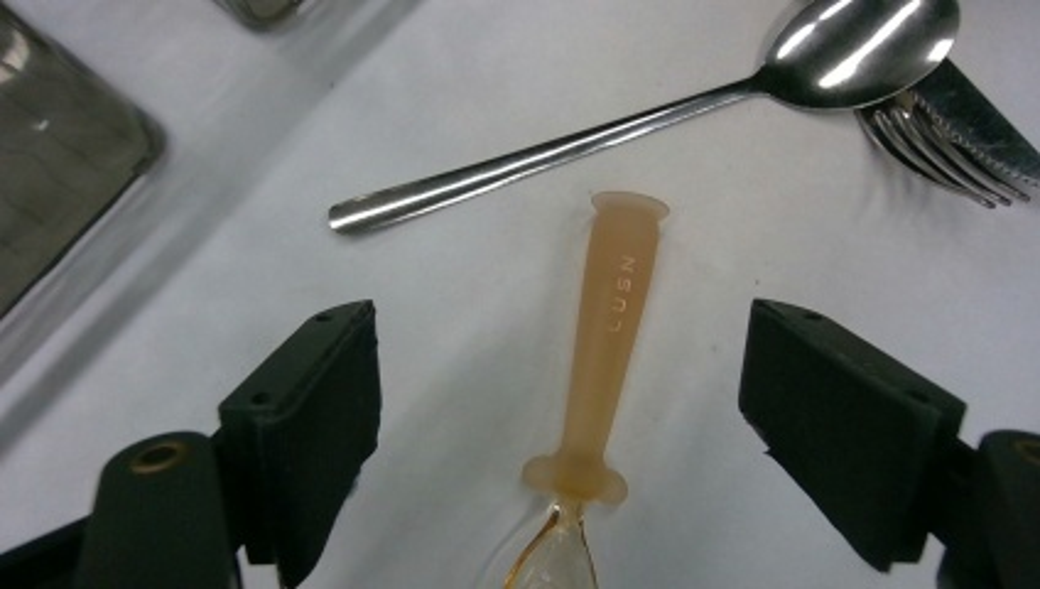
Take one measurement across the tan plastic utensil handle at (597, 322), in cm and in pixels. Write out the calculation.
Actual size ≈ 7.9 cm
Edges: (573, 496), (615, 192)
Size in pixels = √((615 − 573)² + (496 − 192)²) = 307 px
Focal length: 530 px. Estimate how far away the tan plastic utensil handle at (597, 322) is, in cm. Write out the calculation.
Depth = focal length × actual size ÷ size in pixels = 530 × 7.9 ÷ 307 = 13.6 cm
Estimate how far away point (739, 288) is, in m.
0.15
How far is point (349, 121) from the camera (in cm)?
15.5
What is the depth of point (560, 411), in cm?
14.5
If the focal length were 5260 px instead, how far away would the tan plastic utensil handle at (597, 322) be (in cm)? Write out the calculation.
Depth = focal length × actual size ÷ size in pixels = 5260 × 7.9 ÷ 307 = 135.4 cm
